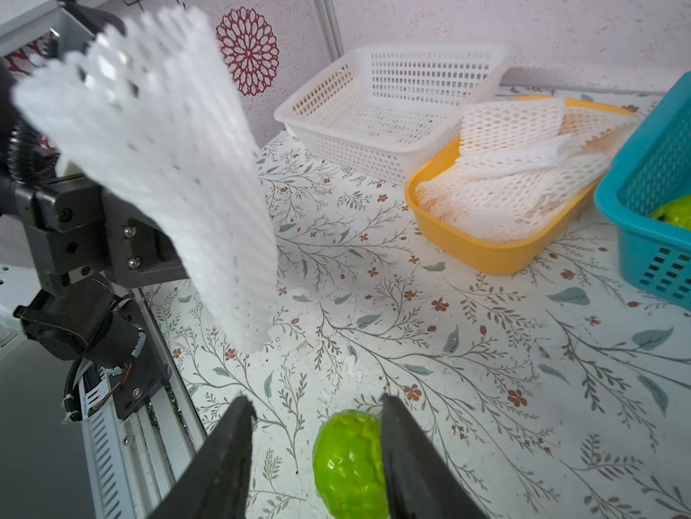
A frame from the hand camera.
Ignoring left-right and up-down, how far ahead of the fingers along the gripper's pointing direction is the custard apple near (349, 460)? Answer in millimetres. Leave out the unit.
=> 74
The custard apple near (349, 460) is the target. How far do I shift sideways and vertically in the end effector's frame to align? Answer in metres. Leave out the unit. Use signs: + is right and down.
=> (+0.024, +0.152)
